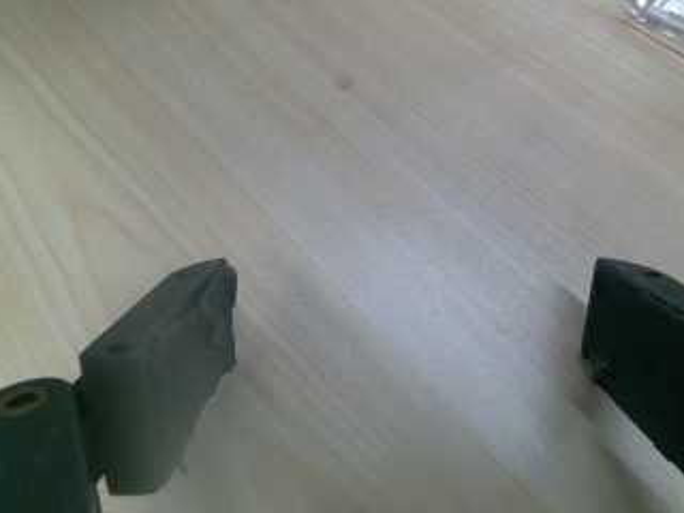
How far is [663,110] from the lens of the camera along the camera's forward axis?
0.120m

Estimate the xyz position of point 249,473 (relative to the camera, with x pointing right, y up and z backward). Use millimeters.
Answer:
(-20, -46, -100)

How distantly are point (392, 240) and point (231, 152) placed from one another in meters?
0.053

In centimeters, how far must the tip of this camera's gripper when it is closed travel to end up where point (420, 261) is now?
0.7

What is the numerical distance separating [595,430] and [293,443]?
63 millimetres

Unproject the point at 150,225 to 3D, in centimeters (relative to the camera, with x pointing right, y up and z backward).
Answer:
(-5.1, 0.8, -12.6)

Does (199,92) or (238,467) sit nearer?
(238,467)

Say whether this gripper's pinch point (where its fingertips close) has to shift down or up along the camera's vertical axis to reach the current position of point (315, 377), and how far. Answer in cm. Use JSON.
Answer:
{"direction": "down", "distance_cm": 2.1}

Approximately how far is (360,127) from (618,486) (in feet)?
0.342

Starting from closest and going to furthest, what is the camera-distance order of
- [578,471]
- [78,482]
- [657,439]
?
[78,482] → [657,439] → [578,471]

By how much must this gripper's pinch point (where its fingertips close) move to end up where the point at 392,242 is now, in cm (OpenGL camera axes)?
(-0.2, 1.0, -0.4)

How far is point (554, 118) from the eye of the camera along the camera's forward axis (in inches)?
4.83

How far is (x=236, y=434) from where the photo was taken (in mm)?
103

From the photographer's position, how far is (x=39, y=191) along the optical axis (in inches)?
5.35

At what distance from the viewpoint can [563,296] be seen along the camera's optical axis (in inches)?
4.13

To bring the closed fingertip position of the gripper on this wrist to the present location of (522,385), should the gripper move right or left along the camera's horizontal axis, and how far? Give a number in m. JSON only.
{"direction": "right", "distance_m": 0.024}

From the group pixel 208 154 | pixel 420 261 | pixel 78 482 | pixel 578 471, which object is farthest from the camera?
pixel 208 154

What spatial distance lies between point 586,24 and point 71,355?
168mm

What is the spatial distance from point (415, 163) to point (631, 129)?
0.058m

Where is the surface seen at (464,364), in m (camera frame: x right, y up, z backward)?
(0.027, -0.024, -0.102)

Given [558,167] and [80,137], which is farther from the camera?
[80,137]

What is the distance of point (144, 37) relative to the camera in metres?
0.155

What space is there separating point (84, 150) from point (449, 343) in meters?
0.117

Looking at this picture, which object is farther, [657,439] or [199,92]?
[199,92]

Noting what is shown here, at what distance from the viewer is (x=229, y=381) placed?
0.108m

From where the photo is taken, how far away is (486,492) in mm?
92

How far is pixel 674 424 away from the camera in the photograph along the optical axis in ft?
0.219
